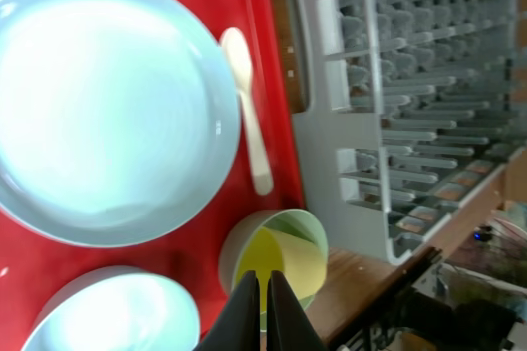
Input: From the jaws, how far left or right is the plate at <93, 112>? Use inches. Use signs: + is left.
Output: +4.8
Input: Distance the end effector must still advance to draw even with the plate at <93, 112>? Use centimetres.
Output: 15.2
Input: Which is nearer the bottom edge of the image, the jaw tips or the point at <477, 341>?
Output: the point at <477, 341>
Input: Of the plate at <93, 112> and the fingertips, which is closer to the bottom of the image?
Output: the fingertips
